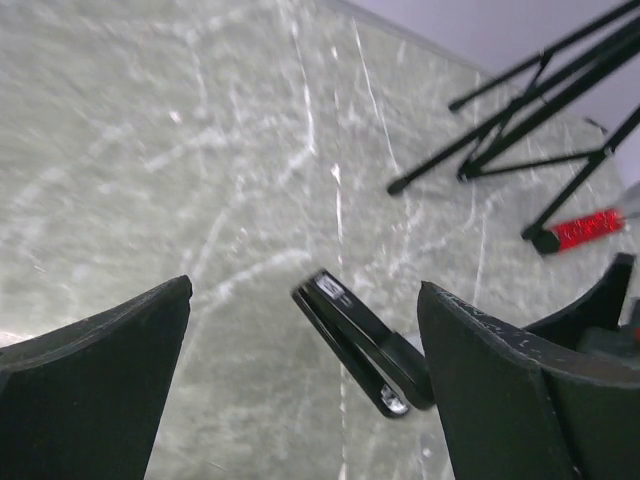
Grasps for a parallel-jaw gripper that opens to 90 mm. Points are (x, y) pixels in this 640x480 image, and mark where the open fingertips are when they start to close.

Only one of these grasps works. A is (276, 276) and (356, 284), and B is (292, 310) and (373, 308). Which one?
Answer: B

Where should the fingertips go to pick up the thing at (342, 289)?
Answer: [[338, 358], [386, 316]]

